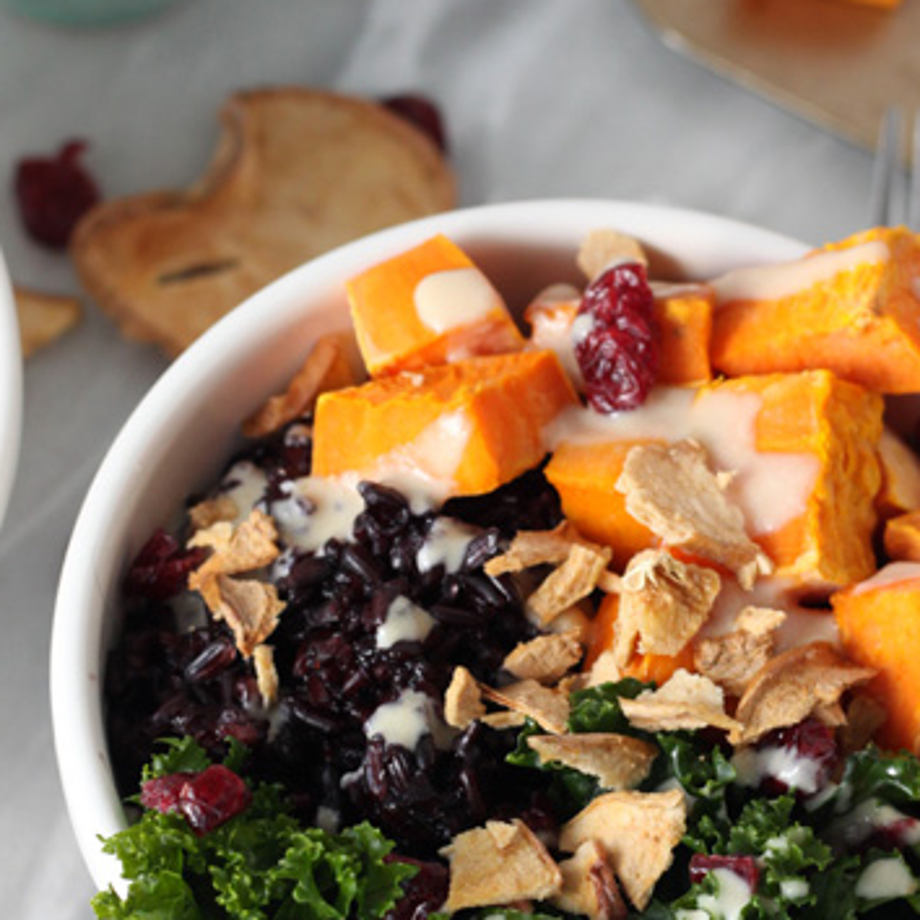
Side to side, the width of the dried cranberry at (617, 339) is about 0.5 in.
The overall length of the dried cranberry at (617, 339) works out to 0.8 in.
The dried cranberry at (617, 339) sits 16.2 in from the camera.
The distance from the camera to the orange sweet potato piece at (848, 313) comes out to 16.1 in.
